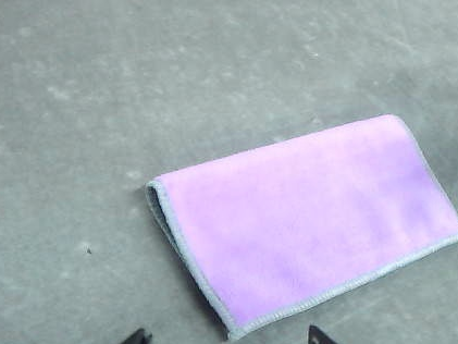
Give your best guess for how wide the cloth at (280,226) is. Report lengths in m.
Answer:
Around 0.127 m.
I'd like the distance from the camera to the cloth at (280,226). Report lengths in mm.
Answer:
Around 353 mm.
